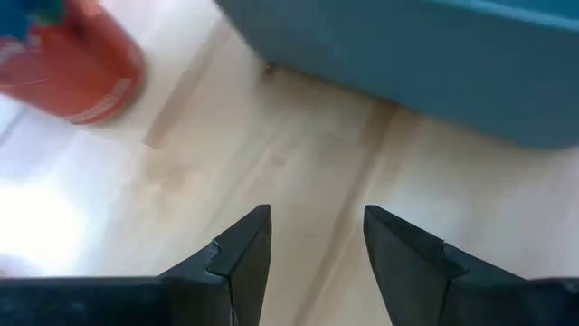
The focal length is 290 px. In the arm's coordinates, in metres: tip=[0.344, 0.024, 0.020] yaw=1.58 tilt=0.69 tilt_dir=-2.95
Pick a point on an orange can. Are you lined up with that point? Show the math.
Orange can: at (73, 71)
Where the gripper would land, going straight down: (323, 226)
Gap right in the picture ≈ -0.110 m
Gap up in the picture ≈ 0.067 m
Picture right, in the arm's axes = (cos(yaw), sin(yaw)) = (cos(1.58), sin(1.58)) = (-0.009, 1.000)
Picture up, in the arm's axes = (-sin(yaw), cos(yaw)) = (-1.000, -0.009)
Move = gap right × picture right + gap up × picture up = -0.110 × (-0.009, 1.000) + 0.067 × (-1.000, -0.009) = (-0.066, -0.111) m
Goal = tip + move = (0.344, 0.024) + (-0.066, -0.111) = (0.278, -0.087) m
Length of the move = √((-0.066)² + (-0.111)²) = 0.129 m
Lined up (within 0.02 m)? 0.129 ≥ 0.02, so no
